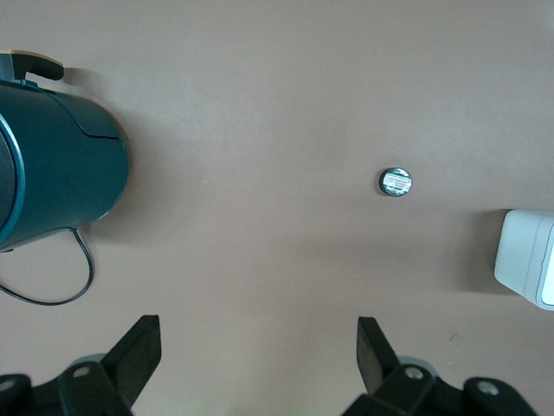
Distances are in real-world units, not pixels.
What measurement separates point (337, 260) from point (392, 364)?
1.714ft

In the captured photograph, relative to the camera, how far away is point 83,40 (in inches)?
22.34

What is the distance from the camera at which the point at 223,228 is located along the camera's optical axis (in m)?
0.621

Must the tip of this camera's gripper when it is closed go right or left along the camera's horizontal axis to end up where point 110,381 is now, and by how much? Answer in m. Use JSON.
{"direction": "left", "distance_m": 0.046}

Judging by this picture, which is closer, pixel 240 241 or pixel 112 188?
pixel 112 188

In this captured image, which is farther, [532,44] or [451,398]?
[532,44]

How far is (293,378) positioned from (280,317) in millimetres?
134

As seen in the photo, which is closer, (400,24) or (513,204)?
(400,24)

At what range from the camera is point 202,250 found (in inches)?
24.71

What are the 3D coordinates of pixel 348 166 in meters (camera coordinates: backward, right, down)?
(-0.604, 0.124, -0.081)

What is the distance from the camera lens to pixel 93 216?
1.779 ft

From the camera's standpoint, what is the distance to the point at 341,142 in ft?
1.959

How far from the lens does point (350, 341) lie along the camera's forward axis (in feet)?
2.158

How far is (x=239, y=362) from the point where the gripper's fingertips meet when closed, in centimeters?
55.8

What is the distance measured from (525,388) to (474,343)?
5.86 inches

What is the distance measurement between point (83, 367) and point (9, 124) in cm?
35.2

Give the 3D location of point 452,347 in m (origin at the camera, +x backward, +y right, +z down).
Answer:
(-0.661, 0.343, 0.270)

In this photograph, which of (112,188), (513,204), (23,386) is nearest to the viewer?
(23,386)

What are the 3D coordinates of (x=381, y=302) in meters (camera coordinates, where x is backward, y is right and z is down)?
(-0.645, 0.196, 0.176)

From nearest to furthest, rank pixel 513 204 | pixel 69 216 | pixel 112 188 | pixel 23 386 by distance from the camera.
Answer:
1. pixel 23 386
2. pixel 69 216
3. pixel 112 188
4. pixel 513 204

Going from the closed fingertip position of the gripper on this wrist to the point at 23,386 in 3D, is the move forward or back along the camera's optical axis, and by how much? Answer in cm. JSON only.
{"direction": "back", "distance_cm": 6.5}

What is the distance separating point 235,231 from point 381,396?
0.540 metres

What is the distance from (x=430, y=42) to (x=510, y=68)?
0.486 feet

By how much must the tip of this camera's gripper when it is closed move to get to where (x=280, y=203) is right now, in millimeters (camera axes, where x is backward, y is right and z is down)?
(-450, 11, -78)

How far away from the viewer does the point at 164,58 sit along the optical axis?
0.573 metres

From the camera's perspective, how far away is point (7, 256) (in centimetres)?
62.8

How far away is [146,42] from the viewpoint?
1.865 feet
